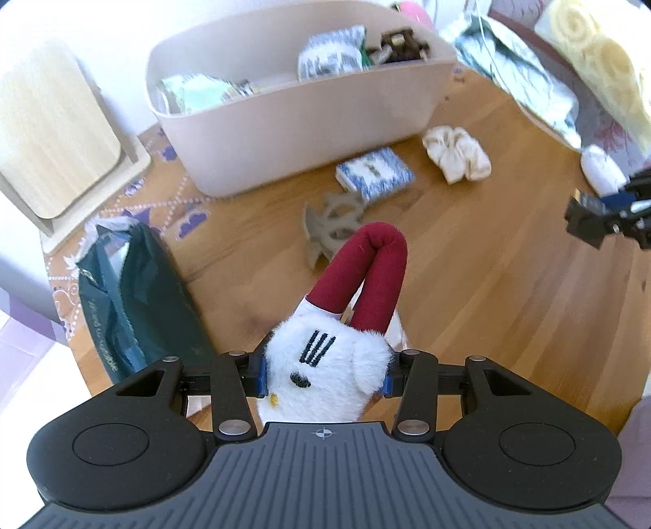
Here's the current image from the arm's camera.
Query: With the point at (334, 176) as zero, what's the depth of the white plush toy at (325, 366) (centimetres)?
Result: Something like -14 cm.
